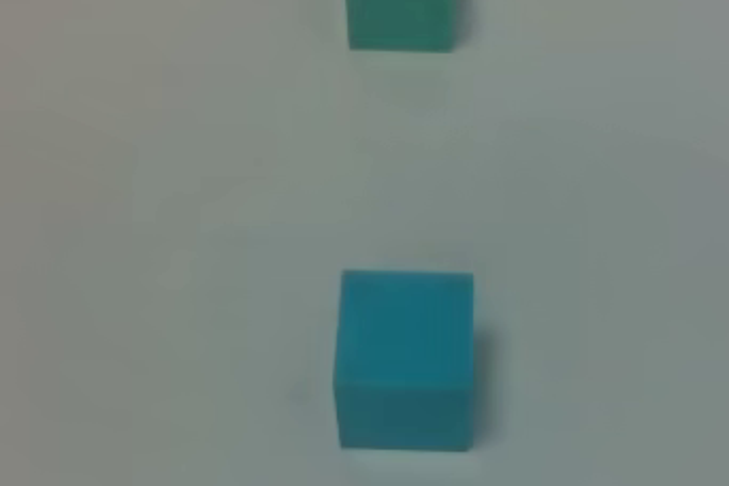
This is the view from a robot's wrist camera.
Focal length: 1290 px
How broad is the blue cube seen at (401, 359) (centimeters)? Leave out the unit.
4.0
